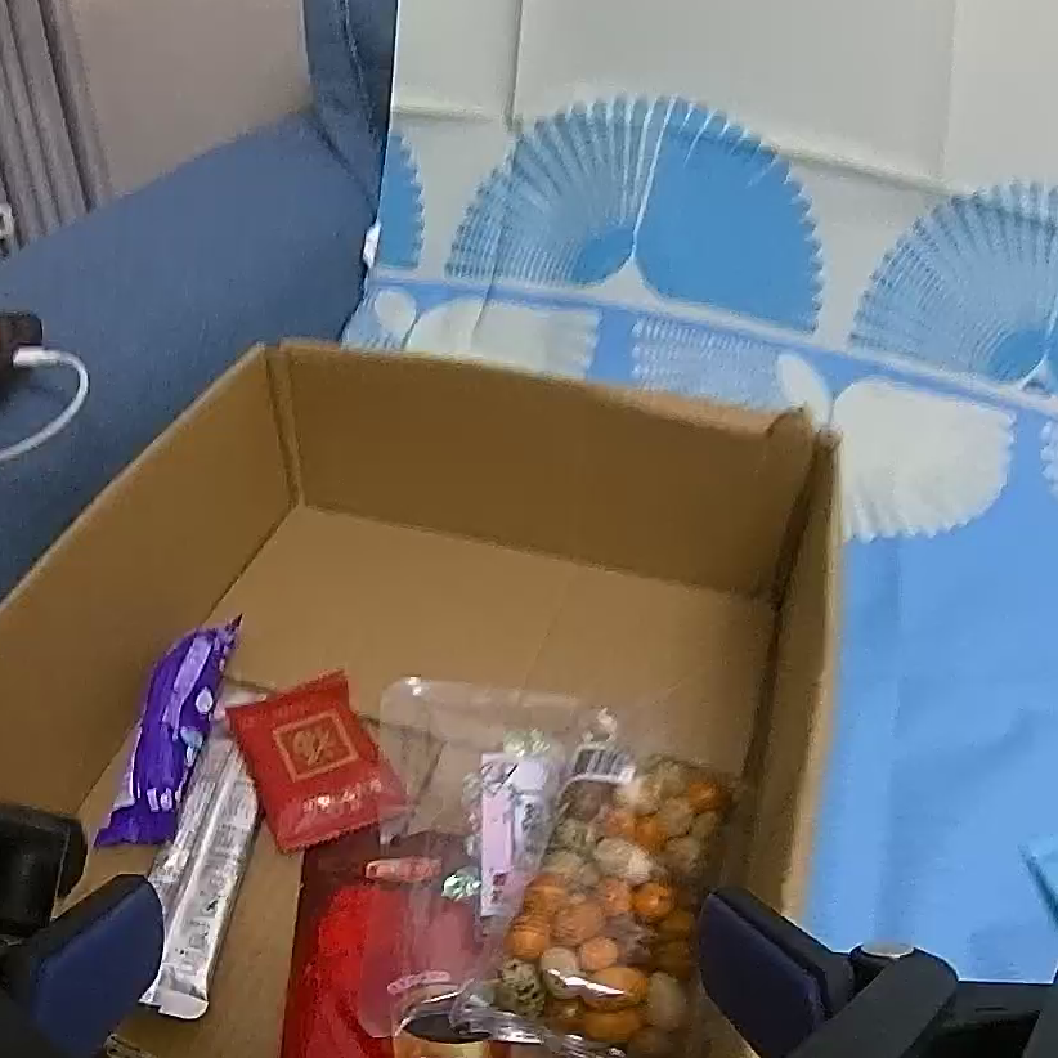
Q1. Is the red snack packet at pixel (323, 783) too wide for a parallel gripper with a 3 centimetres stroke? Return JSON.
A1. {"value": true}

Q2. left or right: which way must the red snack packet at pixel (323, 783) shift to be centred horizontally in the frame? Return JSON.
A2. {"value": "right"}

